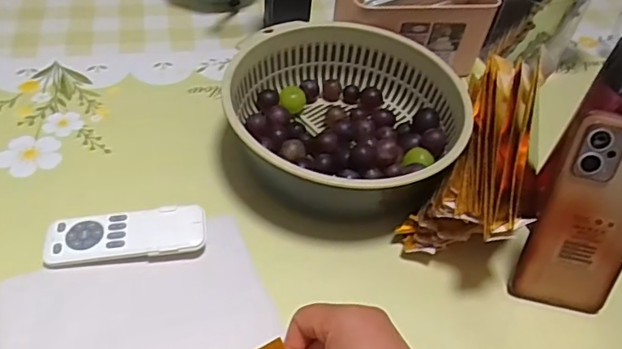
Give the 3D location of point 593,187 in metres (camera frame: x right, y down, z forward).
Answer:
(0.208, 0.010, 0.399)

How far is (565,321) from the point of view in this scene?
1.455ft

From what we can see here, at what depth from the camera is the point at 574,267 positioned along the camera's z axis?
0.430 meters

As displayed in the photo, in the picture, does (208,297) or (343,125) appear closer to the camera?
(208,297)

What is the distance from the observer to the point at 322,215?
19.64 inches

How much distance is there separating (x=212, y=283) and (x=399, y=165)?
20.3 centimetres

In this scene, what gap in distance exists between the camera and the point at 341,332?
0.346 meters

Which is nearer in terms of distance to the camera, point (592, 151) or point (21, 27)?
point (592, 151)

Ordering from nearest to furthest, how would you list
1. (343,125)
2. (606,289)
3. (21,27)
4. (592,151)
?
(592,151) → (606,289) → (343,125) → (21,27)

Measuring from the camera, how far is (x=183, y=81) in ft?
2.006

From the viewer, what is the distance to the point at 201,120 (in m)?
0.567

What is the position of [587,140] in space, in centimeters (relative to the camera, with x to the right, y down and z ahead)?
(20.0, -2.5, 39.1)

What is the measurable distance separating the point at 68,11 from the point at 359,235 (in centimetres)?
47.4

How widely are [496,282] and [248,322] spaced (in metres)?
0.213

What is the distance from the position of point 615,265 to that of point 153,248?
0.367m

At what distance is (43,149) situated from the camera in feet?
1.716

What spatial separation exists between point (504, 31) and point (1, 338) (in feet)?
1.961

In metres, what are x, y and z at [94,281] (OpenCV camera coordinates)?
(-0.171, 0.085, 0.431)

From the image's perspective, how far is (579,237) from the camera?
0.419 metres

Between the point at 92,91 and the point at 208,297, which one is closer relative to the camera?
the point at 208,297

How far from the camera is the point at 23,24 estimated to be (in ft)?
2.152

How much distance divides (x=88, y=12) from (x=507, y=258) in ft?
1.883

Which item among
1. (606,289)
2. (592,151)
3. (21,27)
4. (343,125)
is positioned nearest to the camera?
(592,151)
